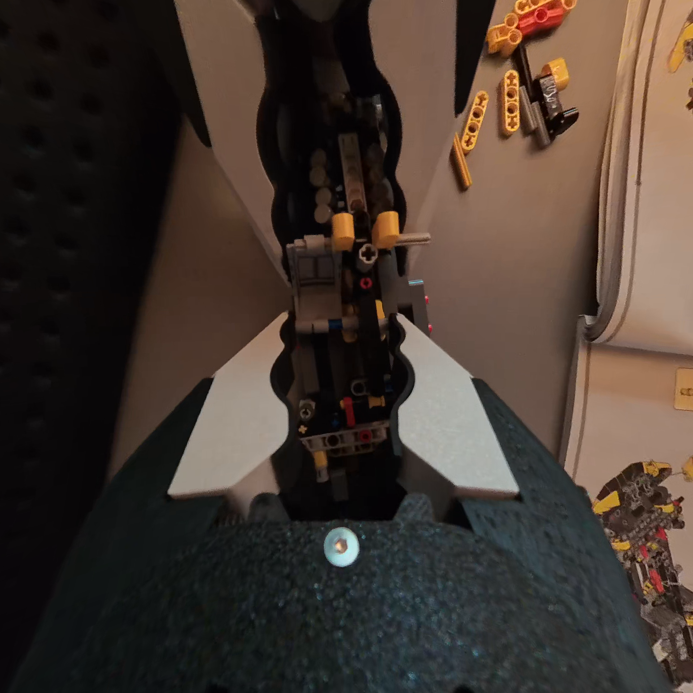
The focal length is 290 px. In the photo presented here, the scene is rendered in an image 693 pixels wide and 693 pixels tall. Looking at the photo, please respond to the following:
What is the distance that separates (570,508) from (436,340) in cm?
11.8

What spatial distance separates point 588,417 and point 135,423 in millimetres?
264

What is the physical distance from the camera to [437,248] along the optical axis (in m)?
0.17

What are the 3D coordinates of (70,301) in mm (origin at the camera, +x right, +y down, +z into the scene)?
(-136, -22, 144)

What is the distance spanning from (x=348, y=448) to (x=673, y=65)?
27.4 cm

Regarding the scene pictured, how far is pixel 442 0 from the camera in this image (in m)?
0.08

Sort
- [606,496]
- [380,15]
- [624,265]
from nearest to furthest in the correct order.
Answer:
[380,15] < [624,265] < [606,496]

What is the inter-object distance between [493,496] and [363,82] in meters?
0.14

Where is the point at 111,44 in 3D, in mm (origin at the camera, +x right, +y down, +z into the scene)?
(-110, -141, 136)

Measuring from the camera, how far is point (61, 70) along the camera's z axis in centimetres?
13.6

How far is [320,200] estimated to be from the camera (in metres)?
0.13

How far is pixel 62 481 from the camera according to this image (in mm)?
153

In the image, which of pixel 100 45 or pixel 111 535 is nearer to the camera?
pixel 111 535

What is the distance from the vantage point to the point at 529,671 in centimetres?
3.8

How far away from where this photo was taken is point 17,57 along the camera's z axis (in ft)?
0.44

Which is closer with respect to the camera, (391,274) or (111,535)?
(111,535)

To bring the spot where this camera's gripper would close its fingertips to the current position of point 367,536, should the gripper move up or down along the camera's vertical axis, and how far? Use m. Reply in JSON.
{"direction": "down", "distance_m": 0.048}

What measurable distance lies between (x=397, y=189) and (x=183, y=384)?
0.496 feet

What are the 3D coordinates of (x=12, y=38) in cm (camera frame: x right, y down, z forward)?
(-15.4, -14.2, 13.4)

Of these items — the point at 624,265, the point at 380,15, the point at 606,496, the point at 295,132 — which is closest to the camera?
the point at 380,15

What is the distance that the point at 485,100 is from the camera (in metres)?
0.16

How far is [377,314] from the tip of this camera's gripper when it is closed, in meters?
0.02

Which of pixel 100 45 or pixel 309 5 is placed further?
pixel 100 45

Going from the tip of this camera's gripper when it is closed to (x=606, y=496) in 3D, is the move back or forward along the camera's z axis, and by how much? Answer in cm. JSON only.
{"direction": "forward", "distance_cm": 2.3}

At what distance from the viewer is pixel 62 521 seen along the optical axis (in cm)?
15.6

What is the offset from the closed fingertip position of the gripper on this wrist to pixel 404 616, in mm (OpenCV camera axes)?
(9, 54, -110)

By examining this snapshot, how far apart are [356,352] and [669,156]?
0.20 m
